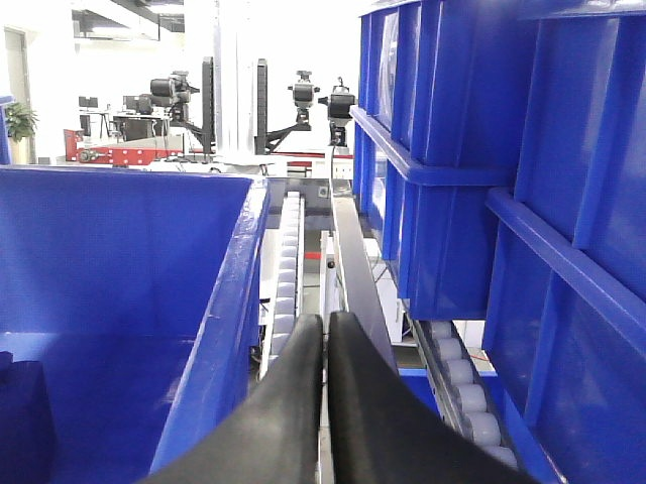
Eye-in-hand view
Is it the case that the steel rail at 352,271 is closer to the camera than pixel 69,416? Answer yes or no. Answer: No
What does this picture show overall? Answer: A gripper's dark fingers point toward metal rails and roller tracks, with large blue plastic bins on both sides and robotic equipment in a bright room behind.
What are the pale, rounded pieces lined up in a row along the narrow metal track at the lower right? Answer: Conveyor rollers
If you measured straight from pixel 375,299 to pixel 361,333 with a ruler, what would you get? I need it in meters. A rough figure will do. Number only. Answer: 0.44
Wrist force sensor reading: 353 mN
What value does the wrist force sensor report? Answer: The wrist force sensor reports 353 mN.
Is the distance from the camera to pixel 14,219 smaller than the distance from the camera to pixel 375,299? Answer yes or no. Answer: Yes
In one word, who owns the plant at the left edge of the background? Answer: Unknown
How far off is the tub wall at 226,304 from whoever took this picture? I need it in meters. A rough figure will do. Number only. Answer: 0.26
